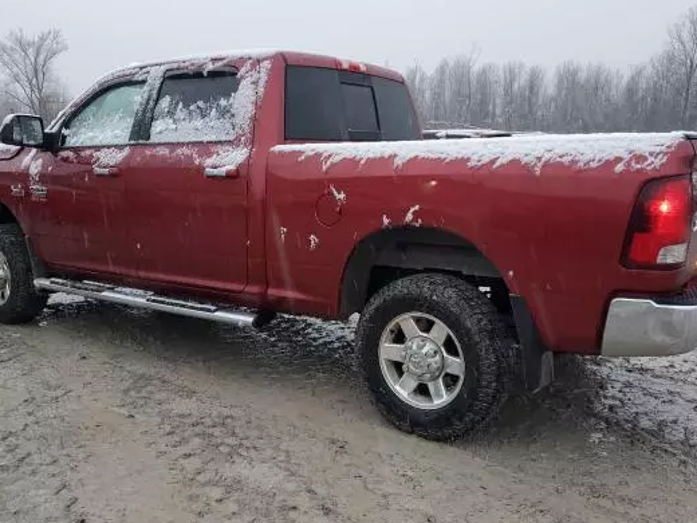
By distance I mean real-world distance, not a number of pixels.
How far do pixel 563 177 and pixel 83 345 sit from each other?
3.59 meters

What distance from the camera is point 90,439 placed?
129 inches

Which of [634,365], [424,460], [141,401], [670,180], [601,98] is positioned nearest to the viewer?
[670,180]

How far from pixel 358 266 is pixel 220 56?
1.67 meters

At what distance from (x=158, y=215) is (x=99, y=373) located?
3.49 ft

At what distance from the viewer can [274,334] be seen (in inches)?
201

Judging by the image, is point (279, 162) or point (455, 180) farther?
point (279, 162)

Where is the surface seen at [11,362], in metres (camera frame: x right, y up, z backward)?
(-2.21, -0.66, -4.41)

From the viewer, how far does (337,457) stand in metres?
3.13

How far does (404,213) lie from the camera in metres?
3.19

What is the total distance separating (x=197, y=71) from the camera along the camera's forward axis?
4.19m

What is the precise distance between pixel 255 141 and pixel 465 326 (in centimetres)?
160

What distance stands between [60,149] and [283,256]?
2.19 meters

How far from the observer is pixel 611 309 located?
9.04 ft

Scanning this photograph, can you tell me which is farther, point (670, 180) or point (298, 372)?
point (298, 372)

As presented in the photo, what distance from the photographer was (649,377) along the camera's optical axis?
424 centimetres

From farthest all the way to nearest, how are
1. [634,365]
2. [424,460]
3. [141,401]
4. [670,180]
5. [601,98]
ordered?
[601,98]
[634,365]
[141,401]
[424,460]
[670,180]

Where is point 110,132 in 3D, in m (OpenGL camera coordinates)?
(-1.64, 0.89, -4.60)

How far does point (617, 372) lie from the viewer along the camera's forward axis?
4.35m

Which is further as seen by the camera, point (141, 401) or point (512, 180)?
point (141, 401)

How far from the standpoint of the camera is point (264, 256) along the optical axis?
12.3 feet

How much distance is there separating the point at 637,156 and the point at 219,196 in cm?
226

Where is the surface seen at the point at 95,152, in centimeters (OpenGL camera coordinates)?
(-172, 75, -456)
